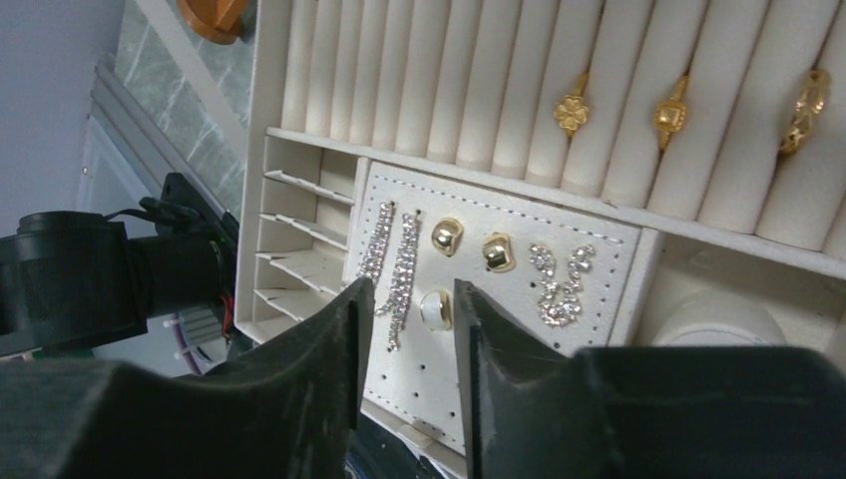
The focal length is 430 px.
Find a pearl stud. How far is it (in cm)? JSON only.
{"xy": [433, 308], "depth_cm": 15.8}
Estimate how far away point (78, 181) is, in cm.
54.0
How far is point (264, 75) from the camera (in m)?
0.196
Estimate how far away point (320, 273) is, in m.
0.204
